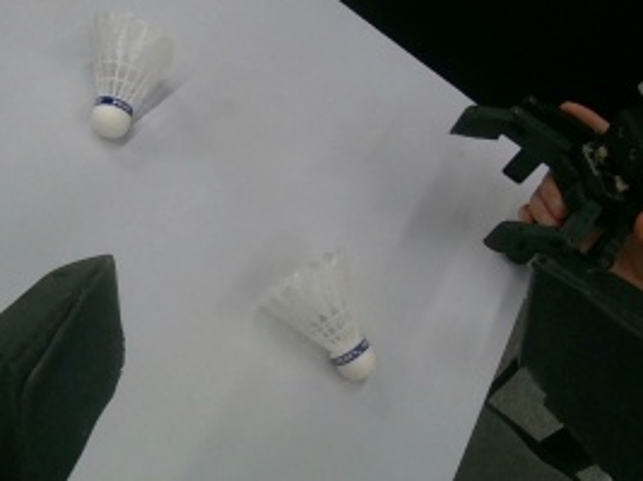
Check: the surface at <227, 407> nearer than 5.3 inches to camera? nope
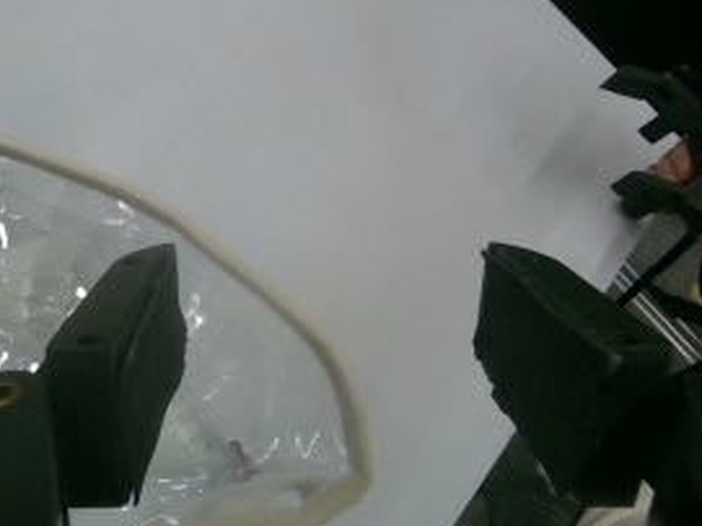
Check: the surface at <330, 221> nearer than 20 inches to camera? yep
